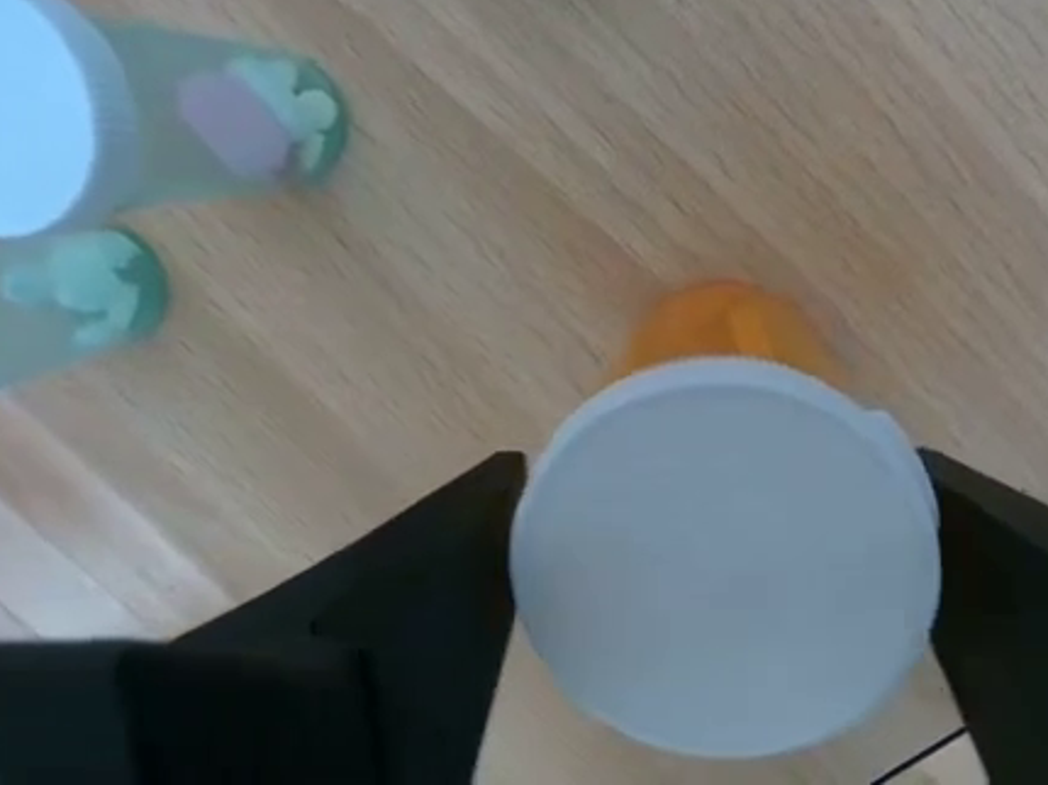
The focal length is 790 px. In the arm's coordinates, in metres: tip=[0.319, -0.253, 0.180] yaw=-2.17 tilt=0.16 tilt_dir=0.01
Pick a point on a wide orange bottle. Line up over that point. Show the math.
Wide orange bottle: pixel (727, 554)
Where the gripper would land: (718, 482)
Gap right in the image ~ 0.001 m
Gap up in the image ~ 0.003 m
Image right, in the arm's axes = (cos(yaw), sin(yaw)) = (cos(-2.17), sin(-2.17)) = (-0.564, -0.826)
Image up, in the arm's axes = (-sin(yaw), cos(yaw)) = (0.826, -0.564)
Move = gap right * image right + gap up * image up = 0.001 * (-0.564, -0.826) + 0.003 * (0.826, -0.564) = (0.002, -0.003) m
Goal = tip + move = (0.319, -0.253) + (0.002, -0.003) = (0.321, -0.256) m
Distance to move = sqrt(0.002**2 + (-0.003)**2) = 0.004 m
Lined up to begin with (within 0.02 m)? 0.004 < 0.02, so yes
